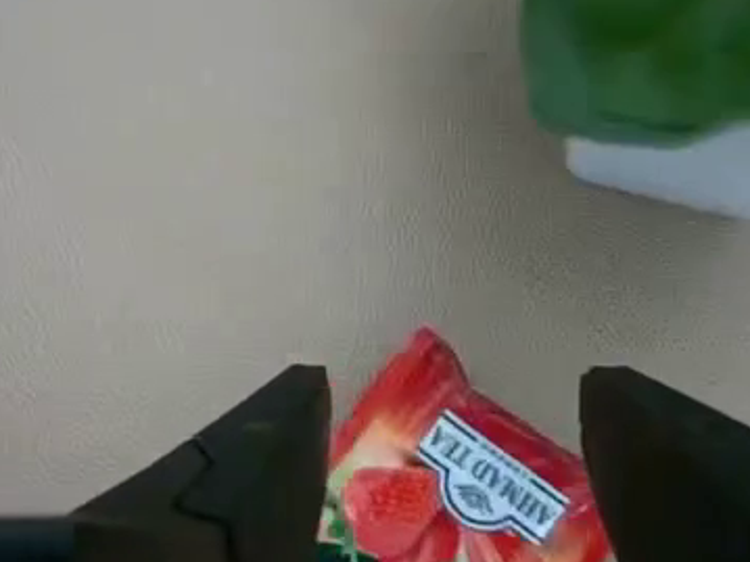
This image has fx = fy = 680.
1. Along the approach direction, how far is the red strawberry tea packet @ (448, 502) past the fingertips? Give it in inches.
Estimated 0.7 in.
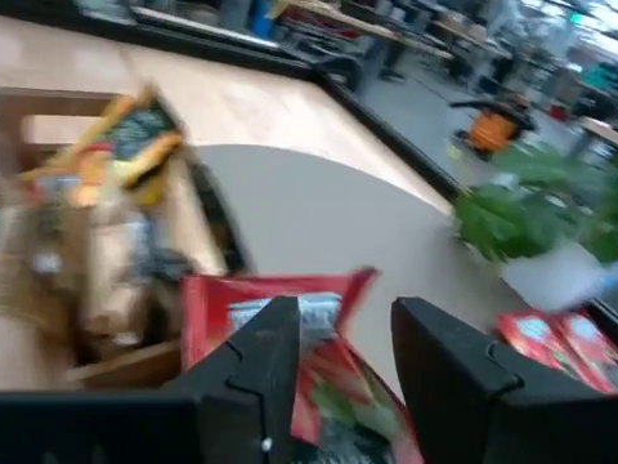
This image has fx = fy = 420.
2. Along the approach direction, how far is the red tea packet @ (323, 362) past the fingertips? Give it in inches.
Estimated 0.2 in.
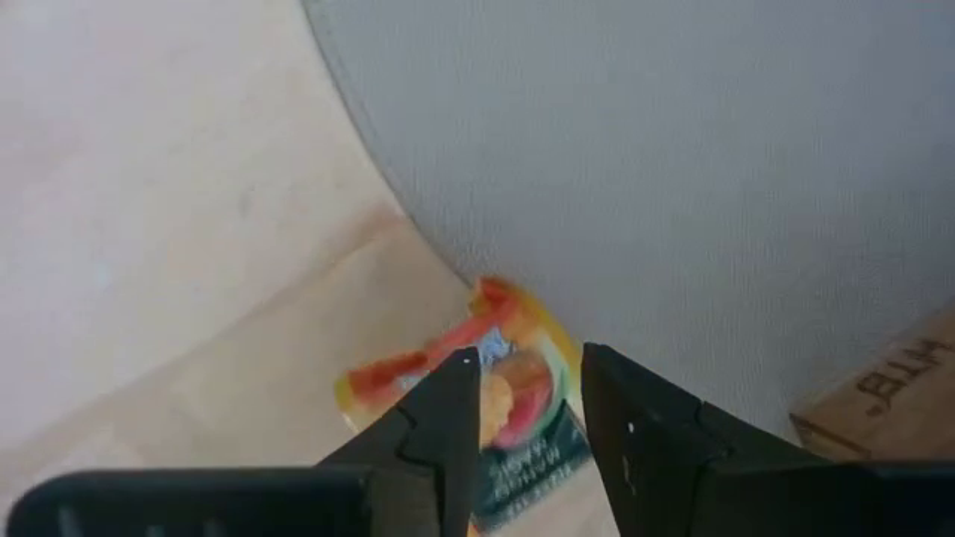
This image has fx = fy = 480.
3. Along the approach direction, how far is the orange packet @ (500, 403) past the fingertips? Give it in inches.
Estimated 0.7 in.
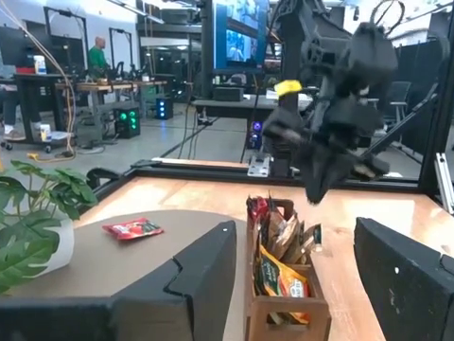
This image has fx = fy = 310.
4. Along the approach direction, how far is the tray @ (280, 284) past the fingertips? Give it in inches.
Estimated 6.0 in.
